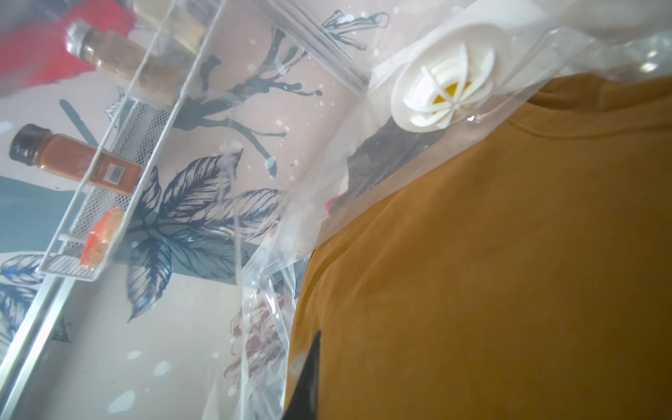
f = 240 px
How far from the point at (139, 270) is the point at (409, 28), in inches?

26.3 in

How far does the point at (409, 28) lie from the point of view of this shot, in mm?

490 mm

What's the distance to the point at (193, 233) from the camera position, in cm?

44.4 cm

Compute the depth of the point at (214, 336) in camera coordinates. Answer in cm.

46.3 cm

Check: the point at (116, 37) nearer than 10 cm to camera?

no

